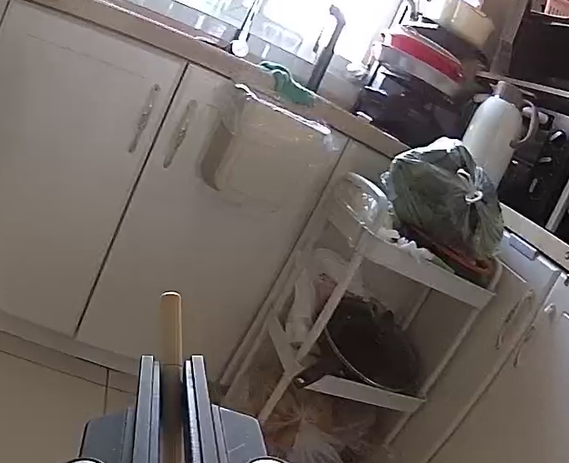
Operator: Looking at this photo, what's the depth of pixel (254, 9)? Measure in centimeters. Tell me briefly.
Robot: 132.9 cm from the camera.
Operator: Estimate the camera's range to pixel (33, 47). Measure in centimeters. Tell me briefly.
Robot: 84.3 cm, roughly.
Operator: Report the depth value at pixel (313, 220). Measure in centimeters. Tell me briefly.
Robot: Approximately 110.5 cm.
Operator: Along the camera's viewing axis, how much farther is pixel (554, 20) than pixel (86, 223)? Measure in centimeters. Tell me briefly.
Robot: Around 36.7 cm deeper.
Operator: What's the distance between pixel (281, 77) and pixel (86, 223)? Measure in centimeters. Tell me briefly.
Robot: About 49.5 cm apart.
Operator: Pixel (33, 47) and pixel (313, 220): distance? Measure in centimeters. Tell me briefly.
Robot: About 67.2 cm apart.
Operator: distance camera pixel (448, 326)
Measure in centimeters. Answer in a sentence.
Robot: The camera is 111.5 cm from pixel (448, 326).
